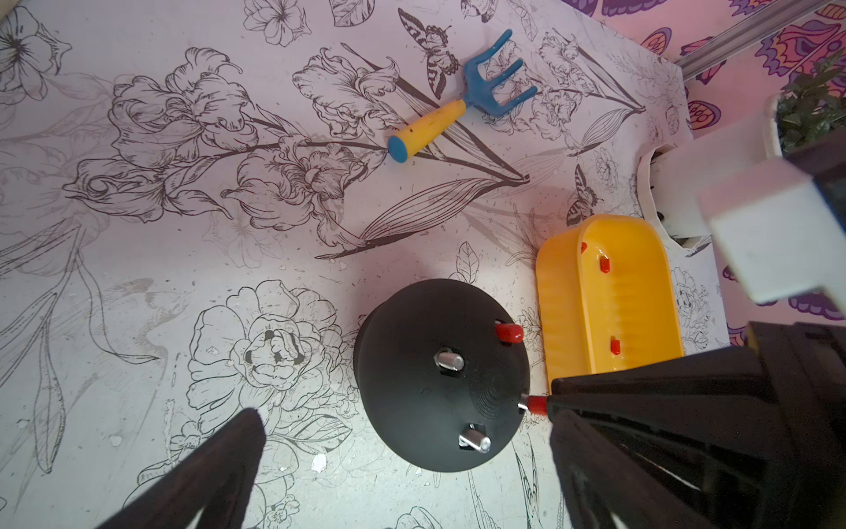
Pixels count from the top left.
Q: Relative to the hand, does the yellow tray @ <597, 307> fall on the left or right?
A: right
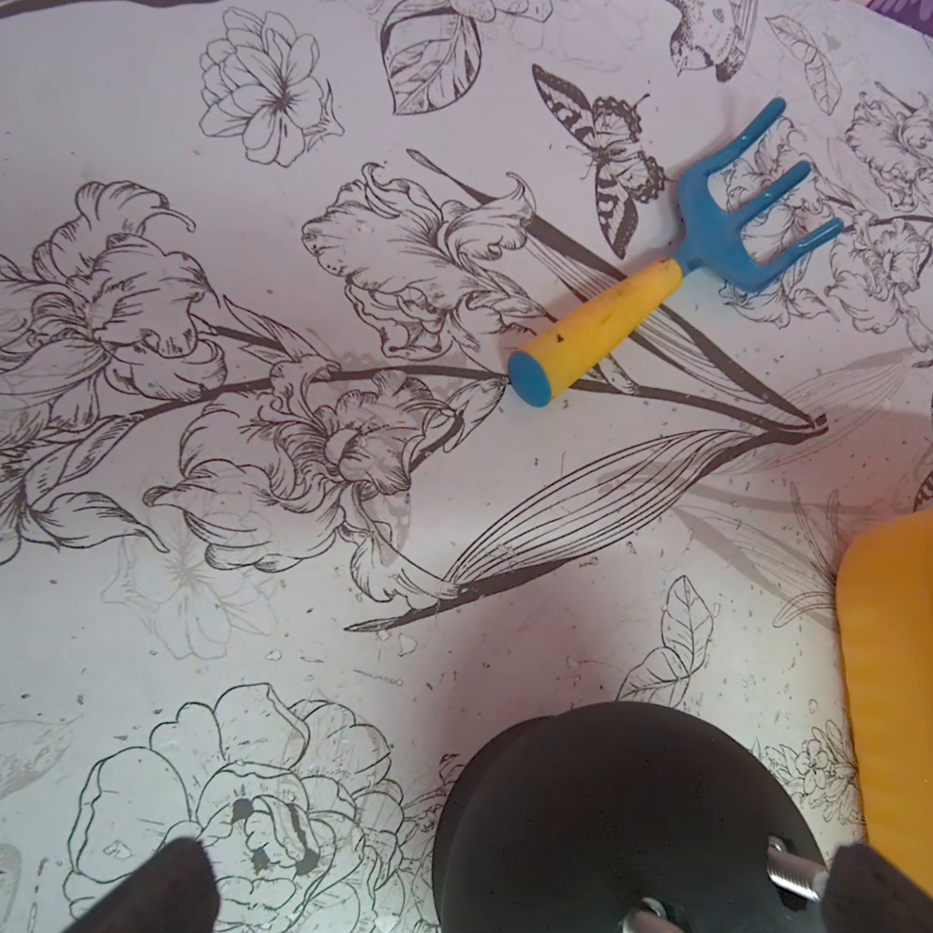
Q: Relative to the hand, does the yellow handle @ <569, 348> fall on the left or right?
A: right
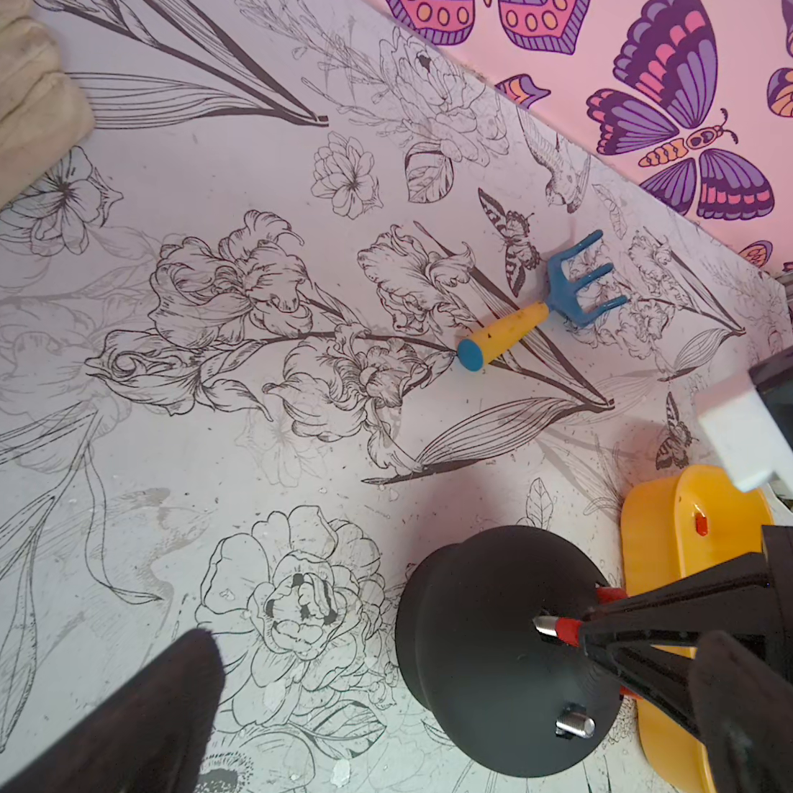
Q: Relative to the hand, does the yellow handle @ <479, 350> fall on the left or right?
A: right
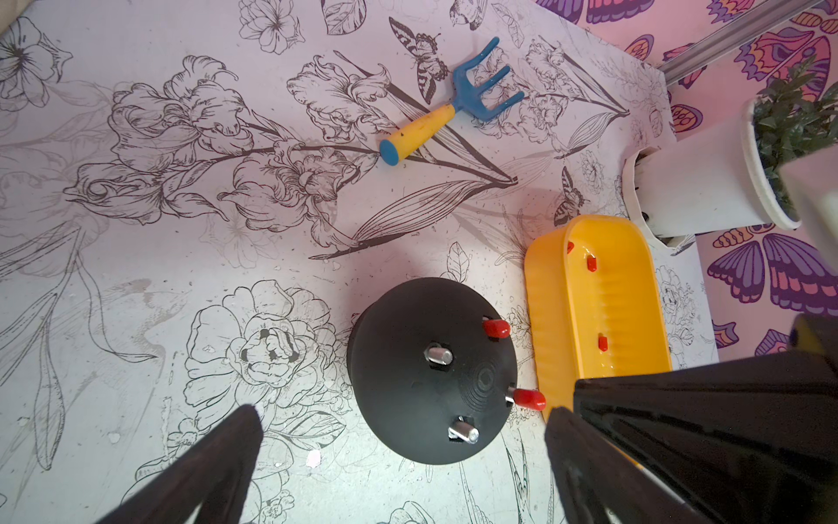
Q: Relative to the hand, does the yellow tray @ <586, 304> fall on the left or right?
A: right
